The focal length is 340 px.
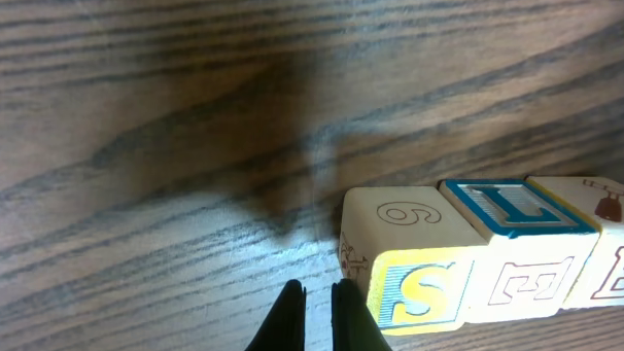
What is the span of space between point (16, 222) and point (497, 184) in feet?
0.463

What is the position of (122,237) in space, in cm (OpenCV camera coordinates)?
(-5.6, 1.8, 9.9)

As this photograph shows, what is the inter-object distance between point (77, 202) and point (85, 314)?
4.4 cm

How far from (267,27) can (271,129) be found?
25 millimetres

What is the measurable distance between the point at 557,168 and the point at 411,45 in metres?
0.068

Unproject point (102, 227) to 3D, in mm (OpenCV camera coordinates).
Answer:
(-61, 15, 97)

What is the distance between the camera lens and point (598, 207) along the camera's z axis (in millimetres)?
93

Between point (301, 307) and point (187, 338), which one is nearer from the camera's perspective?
point (301, 307)

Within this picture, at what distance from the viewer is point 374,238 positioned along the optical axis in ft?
0.267

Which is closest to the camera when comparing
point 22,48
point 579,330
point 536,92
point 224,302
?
point 22,48

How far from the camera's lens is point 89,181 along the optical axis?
0.090 metres

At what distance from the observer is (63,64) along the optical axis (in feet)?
0.251

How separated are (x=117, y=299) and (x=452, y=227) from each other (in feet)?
0.348

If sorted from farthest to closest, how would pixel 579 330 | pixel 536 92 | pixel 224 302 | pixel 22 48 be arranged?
pixel 579 330
pixel 224 302
pixel 536 92
pixel 22 48

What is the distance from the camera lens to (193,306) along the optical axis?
0.115 m

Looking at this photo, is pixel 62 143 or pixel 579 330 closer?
pixel 62 143

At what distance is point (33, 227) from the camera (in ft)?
0.307

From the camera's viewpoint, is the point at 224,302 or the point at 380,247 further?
the point at 224,302

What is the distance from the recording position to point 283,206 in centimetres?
10.2

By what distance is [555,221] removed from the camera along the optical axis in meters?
0.087

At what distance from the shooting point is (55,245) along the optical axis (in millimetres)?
97

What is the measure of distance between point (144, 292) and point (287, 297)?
0.058 metres

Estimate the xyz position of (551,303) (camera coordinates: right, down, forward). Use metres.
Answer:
(0.067, 0.036, 0.091)
